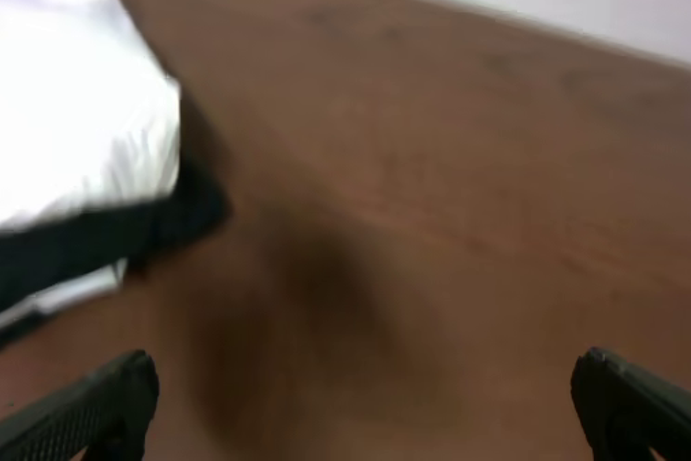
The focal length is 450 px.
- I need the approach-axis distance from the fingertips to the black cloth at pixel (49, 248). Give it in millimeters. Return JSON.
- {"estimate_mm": 92}
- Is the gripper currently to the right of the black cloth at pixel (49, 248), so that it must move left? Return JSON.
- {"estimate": true}
